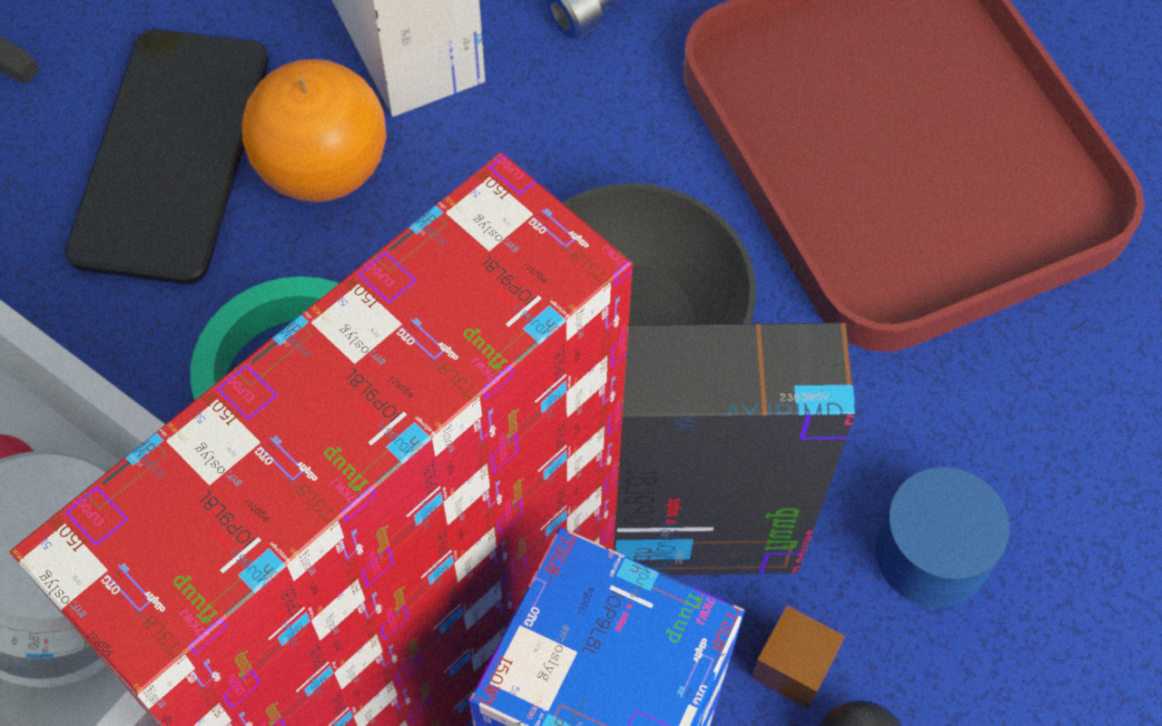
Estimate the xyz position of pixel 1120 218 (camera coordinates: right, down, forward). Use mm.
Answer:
(279, -75, 846)

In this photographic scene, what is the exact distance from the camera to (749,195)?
0.853 meters

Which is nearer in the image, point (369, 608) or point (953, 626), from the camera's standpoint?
point (369, 608)

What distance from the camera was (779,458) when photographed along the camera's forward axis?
0.640 m

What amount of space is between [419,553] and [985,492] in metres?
0.314

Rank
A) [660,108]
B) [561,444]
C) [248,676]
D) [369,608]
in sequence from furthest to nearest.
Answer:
[660,108], [561,444], [369,608], [248,676]

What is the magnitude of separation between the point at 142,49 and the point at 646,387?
1.382 feet

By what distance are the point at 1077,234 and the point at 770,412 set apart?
313mm

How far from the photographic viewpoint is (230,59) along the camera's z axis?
0.882m

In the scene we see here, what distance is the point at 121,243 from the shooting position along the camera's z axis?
0.829 metres

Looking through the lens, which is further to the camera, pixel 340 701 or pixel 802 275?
pixel 802 275

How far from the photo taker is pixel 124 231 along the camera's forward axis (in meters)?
0.832

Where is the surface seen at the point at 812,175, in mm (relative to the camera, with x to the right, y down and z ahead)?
(121, -98, 857)

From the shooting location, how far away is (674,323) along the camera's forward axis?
0.814 m

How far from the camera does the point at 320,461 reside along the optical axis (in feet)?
1.526

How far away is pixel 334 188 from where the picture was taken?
32.18 inches

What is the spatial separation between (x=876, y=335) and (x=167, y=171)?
37.3 centimetres
